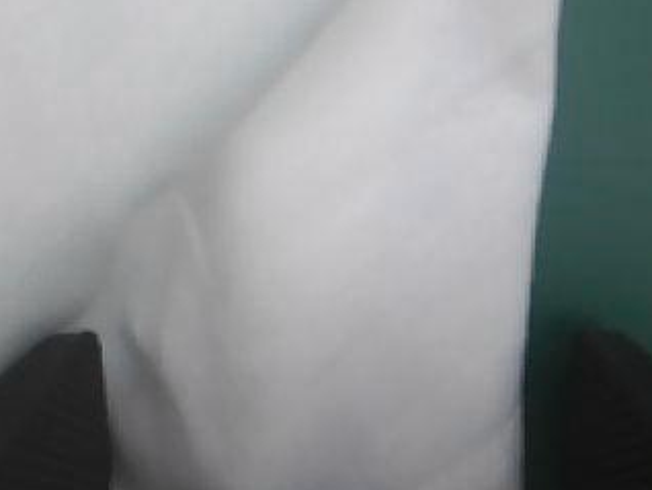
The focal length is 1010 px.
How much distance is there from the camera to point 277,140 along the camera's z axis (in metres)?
0.118

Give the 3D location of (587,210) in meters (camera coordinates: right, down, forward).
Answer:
(0.032, -0.004, 0.126)

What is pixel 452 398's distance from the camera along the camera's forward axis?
0.122 meters

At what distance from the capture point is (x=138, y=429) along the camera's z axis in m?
0.123

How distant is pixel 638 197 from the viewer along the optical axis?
4.96 inches

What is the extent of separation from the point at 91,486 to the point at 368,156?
0.048 m

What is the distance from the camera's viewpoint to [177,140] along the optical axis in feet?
0.383

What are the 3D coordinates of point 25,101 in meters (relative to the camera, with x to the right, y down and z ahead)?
(-0.034, -0.016, 0.115)

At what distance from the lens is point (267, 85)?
0.118 metres

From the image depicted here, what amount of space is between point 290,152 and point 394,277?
0.019 m

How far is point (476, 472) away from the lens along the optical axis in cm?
12.4

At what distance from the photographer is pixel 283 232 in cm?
11.6

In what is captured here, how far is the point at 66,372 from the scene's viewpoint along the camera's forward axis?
109mm

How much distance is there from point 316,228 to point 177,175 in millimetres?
18

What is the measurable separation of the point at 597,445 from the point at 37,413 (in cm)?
5.8

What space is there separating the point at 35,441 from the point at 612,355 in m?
0.060

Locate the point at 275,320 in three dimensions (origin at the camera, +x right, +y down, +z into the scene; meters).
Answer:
(-0.006, 0.008, 0.116)
